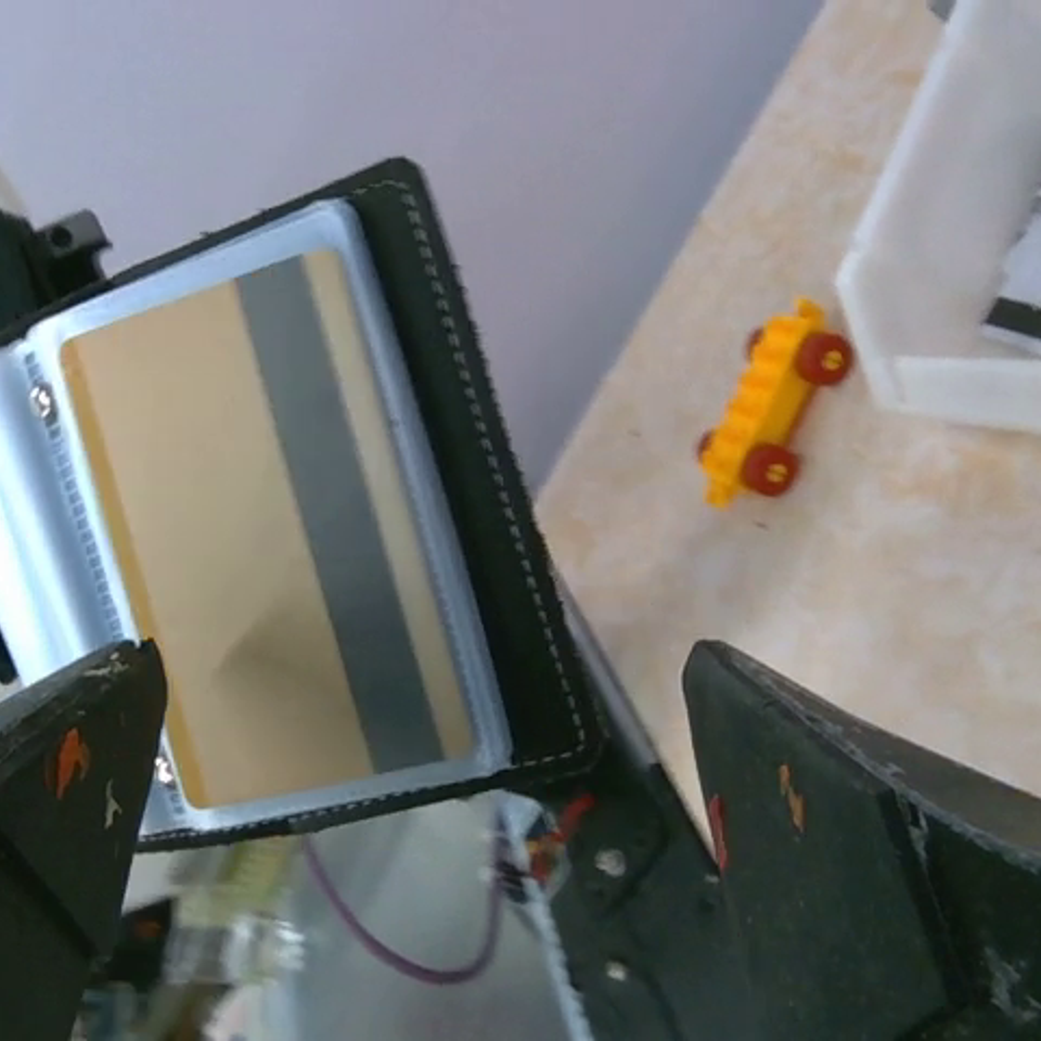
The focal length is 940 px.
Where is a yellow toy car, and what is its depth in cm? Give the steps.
Location: (797, 348)
Endpoints: (723, 503), (821, 312)
Size in the image = √((821 - 723)² + (503 - 312)²) = 215 px
Actual size ≈ 11.2 cm
Depth = focal length · actual size / size in the image = 940 · 11.2 / 215 = 49.0 cm
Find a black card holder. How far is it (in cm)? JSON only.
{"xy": [547, 695], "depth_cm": 15.2}
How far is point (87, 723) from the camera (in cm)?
11.6
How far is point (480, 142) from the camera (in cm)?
69.3
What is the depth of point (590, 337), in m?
0.78
